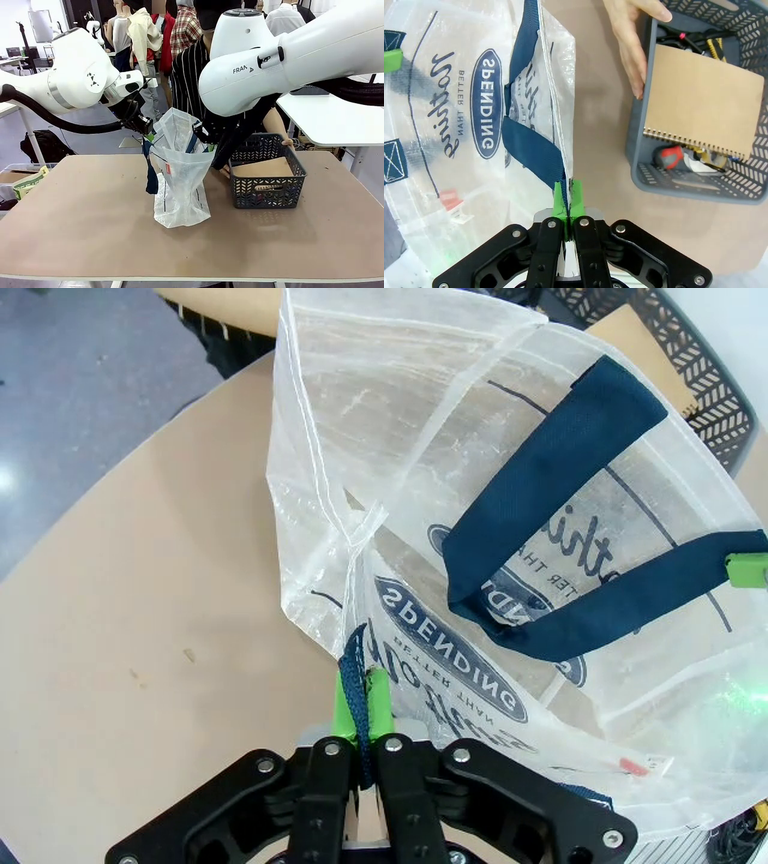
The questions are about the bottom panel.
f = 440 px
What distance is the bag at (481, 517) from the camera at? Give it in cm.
Approximately 22 centimeters.
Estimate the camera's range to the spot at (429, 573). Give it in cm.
I'd estimate 27 centimeters.
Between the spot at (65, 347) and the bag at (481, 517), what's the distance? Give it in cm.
Close to 187 centimeters.
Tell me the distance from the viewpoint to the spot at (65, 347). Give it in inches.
48 inches from the camera.
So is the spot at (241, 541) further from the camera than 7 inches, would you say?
Yes
